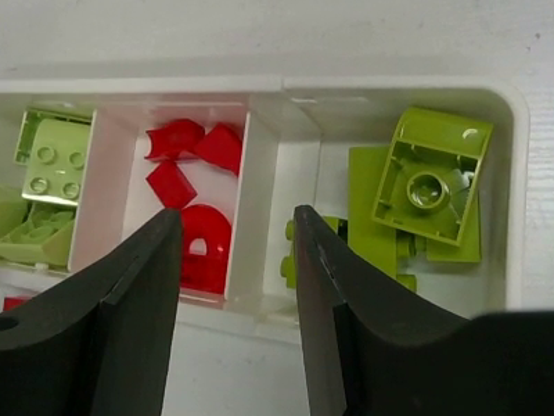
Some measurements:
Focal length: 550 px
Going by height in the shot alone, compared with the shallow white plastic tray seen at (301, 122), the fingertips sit lower.
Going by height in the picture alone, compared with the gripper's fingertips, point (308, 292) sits lower.
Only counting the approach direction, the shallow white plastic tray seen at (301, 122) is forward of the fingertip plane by 0.089 m.
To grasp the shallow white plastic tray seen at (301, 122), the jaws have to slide right.
